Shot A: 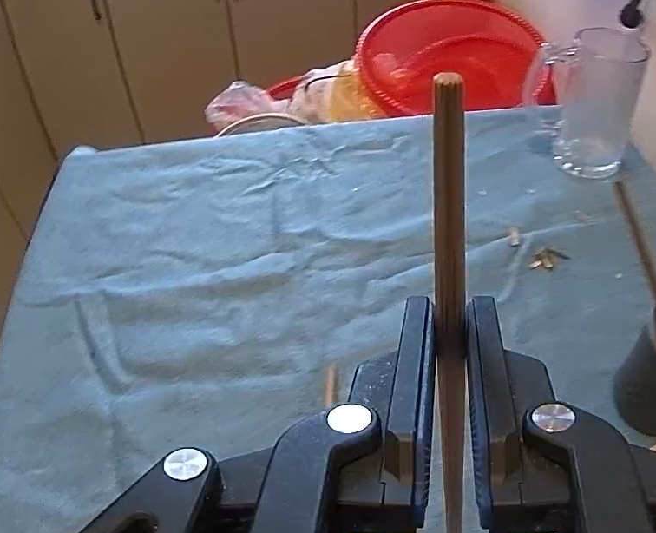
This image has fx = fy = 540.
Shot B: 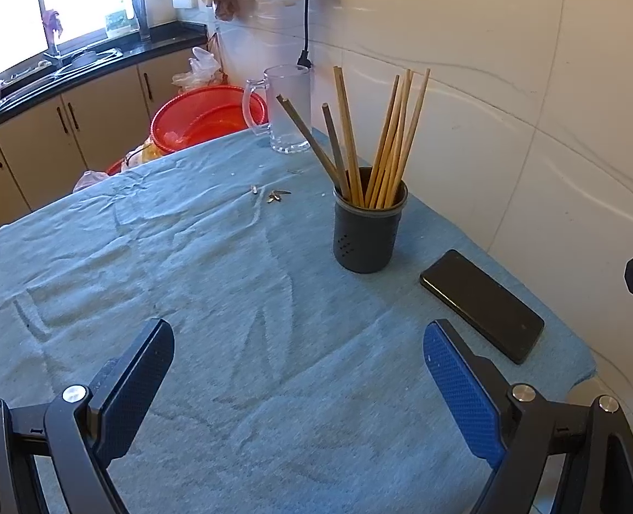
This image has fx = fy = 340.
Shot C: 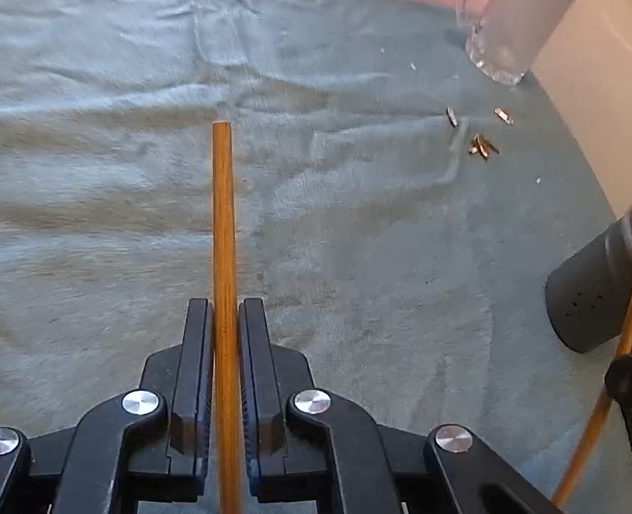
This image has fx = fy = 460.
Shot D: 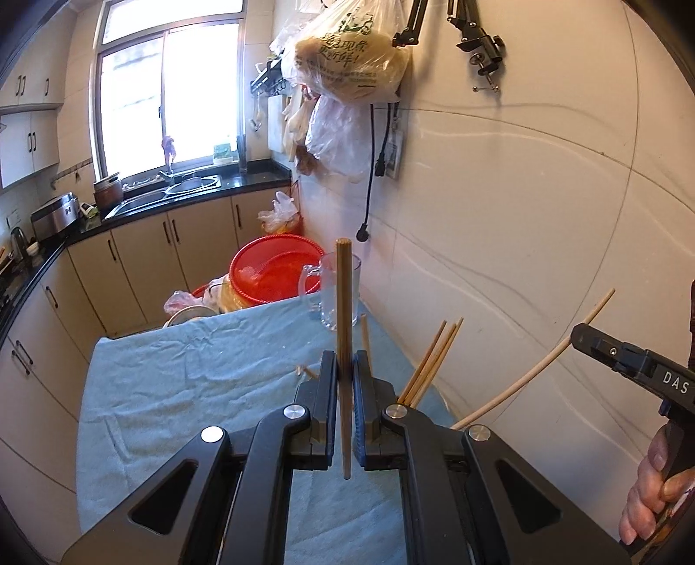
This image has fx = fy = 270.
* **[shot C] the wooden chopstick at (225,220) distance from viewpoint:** 13.2 centimeters
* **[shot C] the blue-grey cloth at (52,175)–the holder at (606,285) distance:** 37.2 centimeters
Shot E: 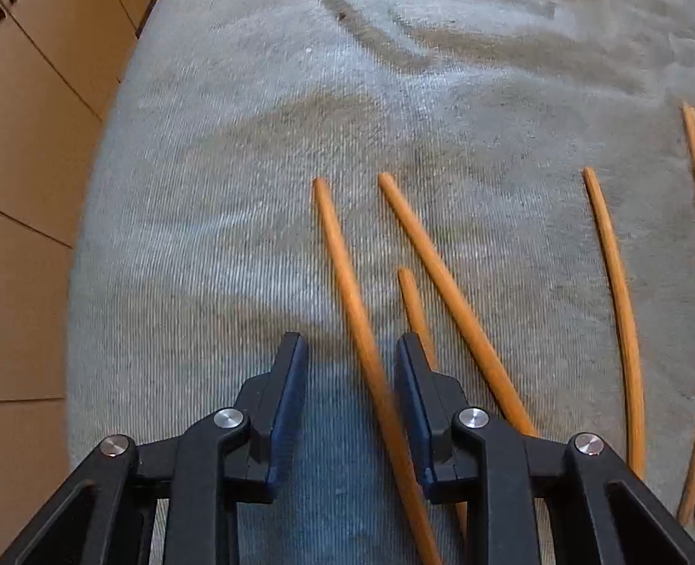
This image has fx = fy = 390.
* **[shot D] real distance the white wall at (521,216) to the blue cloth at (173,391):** 66.7 centimeters
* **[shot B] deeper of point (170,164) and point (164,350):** point (170,164)
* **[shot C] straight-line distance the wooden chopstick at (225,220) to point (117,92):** 21.4 centimeters
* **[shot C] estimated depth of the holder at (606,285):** 27.1 centimeters
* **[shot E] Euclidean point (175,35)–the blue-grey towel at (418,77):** 12.8 centimeters
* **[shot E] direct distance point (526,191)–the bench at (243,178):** 11.2 centimeters
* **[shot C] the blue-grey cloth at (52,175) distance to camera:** 23.7 centimeters
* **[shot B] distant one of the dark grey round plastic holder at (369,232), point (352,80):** point (352,80)
